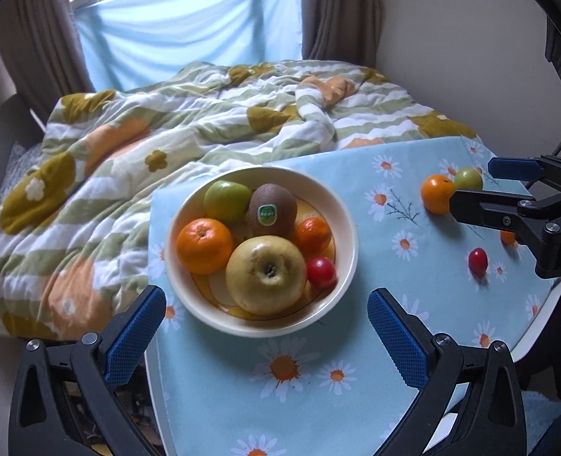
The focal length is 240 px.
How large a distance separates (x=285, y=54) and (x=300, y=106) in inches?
35.61

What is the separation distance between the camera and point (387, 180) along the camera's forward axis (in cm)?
33.0

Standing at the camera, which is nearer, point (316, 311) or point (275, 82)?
point (316, 311)

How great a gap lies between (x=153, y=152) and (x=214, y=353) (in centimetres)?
58.5

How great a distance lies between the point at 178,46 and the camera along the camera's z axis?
3.198 ft

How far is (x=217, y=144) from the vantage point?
64.8cm

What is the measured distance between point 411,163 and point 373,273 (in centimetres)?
22.3

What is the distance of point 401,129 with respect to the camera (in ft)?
2.089

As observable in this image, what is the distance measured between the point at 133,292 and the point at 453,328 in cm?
54.3

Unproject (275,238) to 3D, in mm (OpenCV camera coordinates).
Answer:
(-5, 9, 202)

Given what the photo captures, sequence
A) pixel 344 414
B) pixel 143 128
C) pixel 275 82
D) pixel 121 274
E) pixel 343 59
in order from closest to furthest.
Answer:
pixel 344 414 < pixel 121 274 < pixel 143 128 < pixel 275 82 < pixel 343 59

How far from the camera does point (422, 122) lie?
645 mm

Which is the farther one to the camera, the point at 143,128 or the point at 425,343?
the point at 143,128

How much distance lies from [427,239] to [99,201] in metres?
0.733

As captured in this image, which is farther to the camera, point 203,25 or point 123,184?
point 203,25

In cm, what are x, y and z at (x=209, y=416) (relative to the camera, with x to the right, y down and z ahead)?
(-6.3, 18.0, 16.6)

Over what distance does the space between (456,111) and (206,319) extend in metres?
1.207

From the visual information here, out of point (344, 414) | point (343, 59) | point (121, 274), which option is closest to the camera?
point (344, 414)

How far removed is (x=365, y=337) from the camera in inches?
8.39

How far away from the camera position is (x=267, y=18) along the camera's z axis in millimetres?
1006

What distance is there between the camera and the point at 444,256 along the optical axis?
259mm

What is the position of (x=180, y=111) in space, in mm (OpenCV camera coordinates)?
(-350, -410, 720)

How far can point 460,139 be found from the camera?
0.412 m
